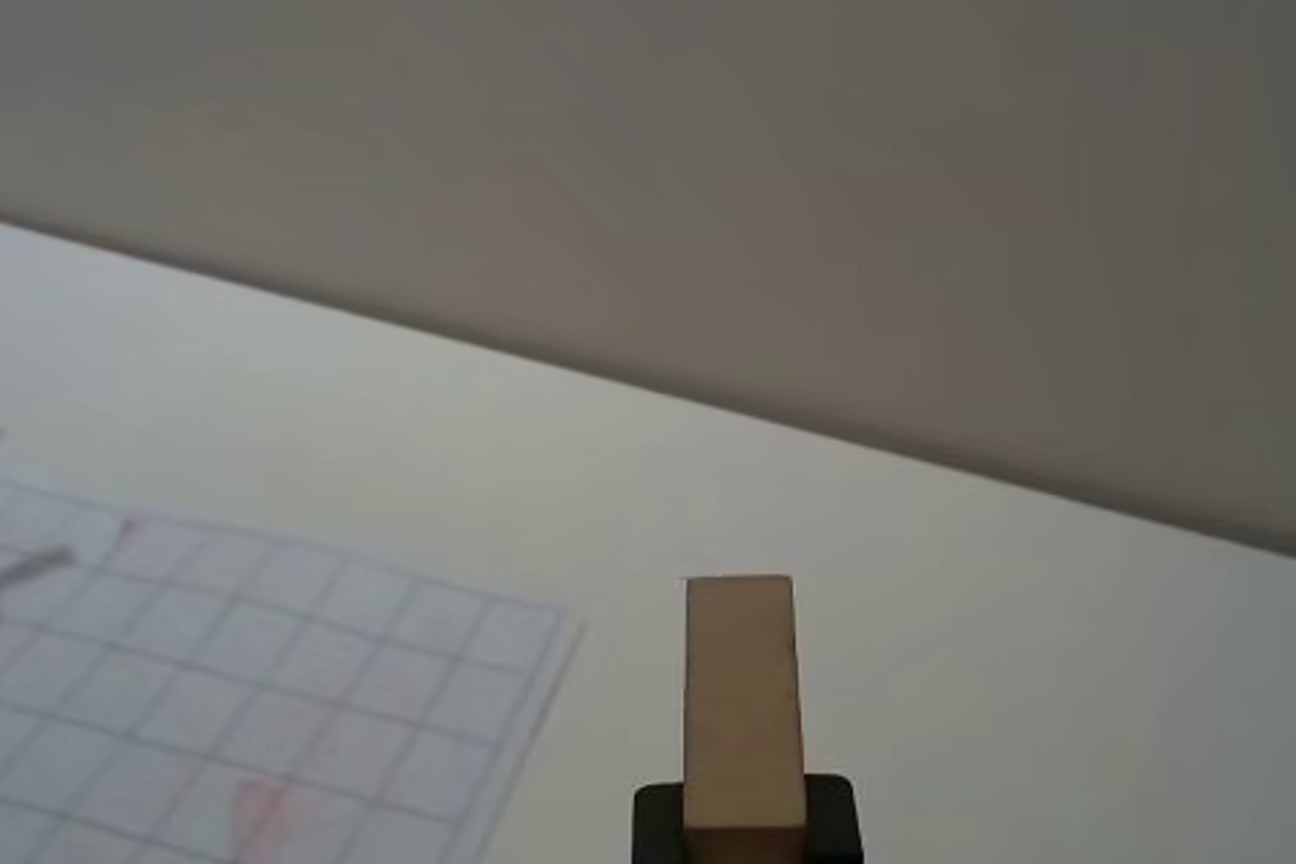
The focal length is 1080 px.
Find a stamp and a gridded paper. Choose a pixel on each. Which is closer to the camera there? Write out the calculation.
Stamp: at (745, 731), depth ≈ 16.2 cm
Gridded paper: at (170, 698), depth ≈ 31.8 cm
Comparison: 16.2 < 31.8
Closer to the camera: stamp
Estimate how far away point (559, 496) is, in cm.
38.4
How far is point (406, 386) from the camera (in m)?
0.416
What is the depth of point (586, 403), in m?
0.421
